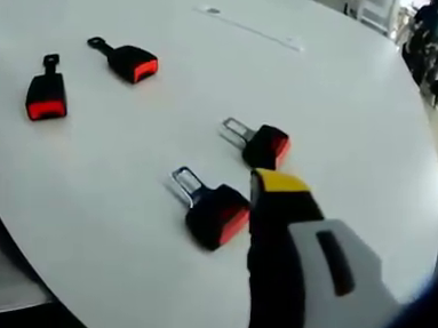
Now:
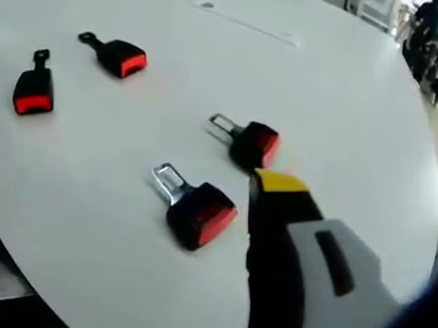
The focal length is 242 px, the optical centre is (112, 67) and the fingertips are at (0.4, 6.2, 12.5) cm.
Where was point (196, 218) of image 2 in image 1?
[216, 219]
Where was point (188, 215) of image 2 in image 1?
[207, 216]
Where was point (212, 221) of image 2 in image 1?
[231, 221]
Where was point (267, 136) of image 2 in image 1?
[278, 139]
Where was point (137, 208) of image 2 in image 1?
[154, 211]
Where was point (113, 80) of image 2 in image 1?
[125, 85]
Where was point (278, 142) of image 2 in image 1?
[288, 144]
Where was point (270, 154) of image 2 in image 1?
[281, 156]
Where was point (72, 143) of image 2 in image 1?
[88, 148]
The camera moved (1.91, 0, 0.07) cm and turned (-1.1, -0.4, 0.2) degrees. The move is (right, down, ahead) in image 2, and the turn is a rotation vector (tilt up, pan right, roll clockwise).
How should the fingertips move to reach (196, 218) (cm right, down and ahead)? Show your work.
In image 1: (216, 219)
Lens distortion: too large to triangulate
Estimated depth ≈ 15.6 cm
Right of the camera ≈ 6.7 cm
Down from the camera ≈ 12.0 cm
From the fingertips = (right, down, depth) - fingertips = (6.7, 12.0, 15.6) - (0.4, 6.2, 12.5) = (6.3, 5.8, 3.1) cm
Between the fingers? no
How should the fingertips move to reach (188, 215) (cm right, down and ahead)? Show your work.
In image 1: (207, 216)
Lens distortion: too large to triangulate
Estimated depth ≈ 16.2 cm
Right of the camera ≈ 6.1 cm
Down from the camera ≈ 12.0 cm
From the fingertips = (right, down, depth) - fingertips = (6.1, 12.0, 16.2) - (0.4, 6.2, 12.5) = (5.7, 5.8, 3.7) cm
Between the fingers? no
